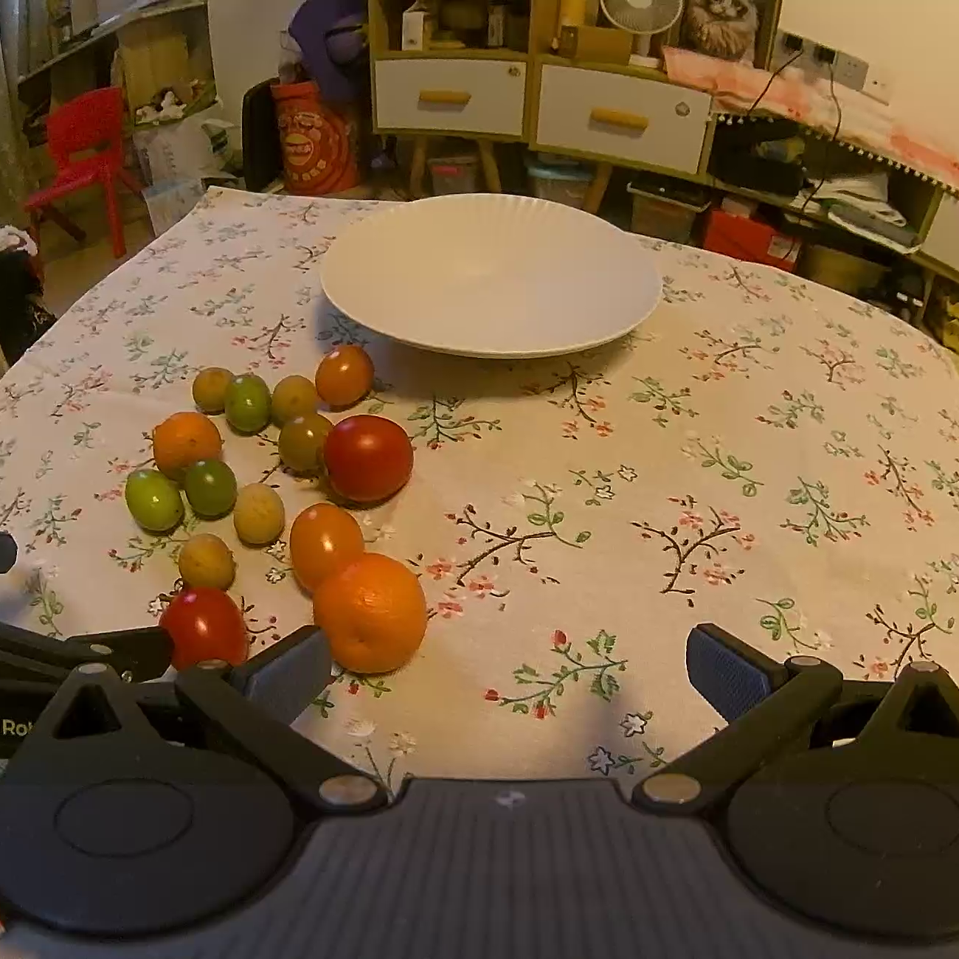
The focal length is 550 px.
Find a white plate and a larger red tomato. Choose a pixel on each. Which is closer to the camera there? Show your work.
White plate: pixel (469, 274), depth ≈ 35.8 cm
Larger red tomato: pixel (367, 451), depth ≈ 22.8 cm
Depths: 22.8 < 35.8
Answer: larger red tomato
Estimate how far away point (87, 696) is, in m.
0.064
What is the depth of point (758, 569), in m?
0.225
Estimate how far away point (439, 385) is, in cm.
29.5
